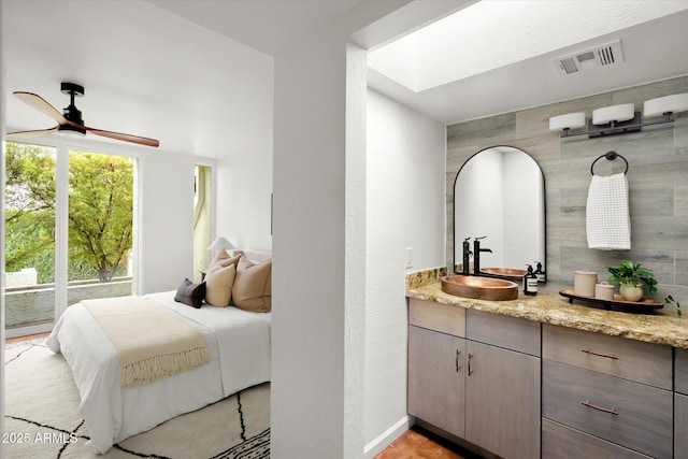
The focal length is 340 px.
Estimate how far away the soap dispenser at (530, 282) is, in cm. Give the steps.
Edges: (530, 264), (530, 295)
True size ≈ 20.0 cm
Size in pixels = 295 - 264 = 31 px
Distance from the camera = focal length · true size / size in pixels = 340 · 20.0 / 31 = 219.4 cm
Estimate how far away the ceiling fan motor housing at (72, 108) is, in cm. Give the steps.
Edges: (72, 82), (72, 126)
True size ≈ 36.3 cm
Size in pixels = 126 - 82 = 44 px
Distance from the camera = focal length · true size / size in pixels = 340 · 36.3 / 44 = 280.5 cm
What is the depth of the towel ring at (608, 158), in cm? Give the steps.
Edges: (589, 166), (629, 165)
True size ≈ 24.0 cm
Size in pixels = √((629 - 589)² + (166 - 165)²) = 40 px
Distance from the camera = focal length · true size / size in pixels = 340 · 24.0 / 40 = 204.0 cm
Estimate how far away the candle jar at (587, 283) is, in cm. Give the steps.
Edges: (585, 270), (585, 297)
True size ≈ 15.6 cm
Size in pixels = 297 - 270 = 27 px
Distance from the camera = focal length · true size / size in pixels = 340 · 15.6 / 27 = 196.4 cm
